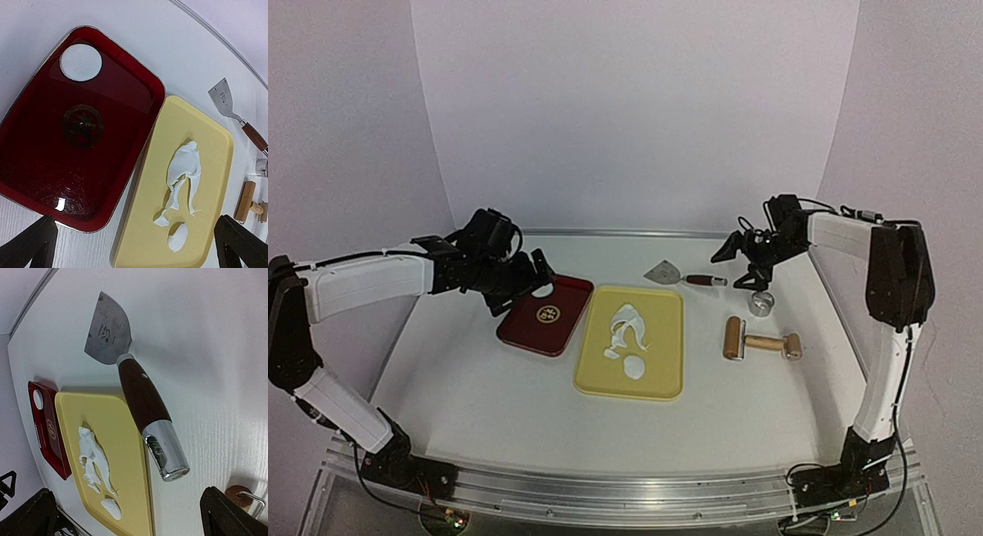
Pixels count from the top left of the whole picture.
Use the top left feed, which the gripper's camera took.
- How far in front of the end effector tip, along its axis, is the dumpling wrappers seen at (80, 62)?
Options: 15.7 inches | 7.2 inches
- 7.2 inches
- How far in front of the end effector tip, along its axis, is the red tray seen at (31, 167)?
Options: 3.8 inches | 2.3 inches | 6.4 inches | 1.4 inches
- 3.8 inches
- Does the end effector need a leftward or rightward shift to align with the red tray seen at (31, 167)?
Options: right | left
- left
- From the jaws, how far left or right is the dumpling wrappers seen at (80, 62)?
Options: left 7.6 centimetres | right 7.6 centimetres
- left 7.6 centimetres
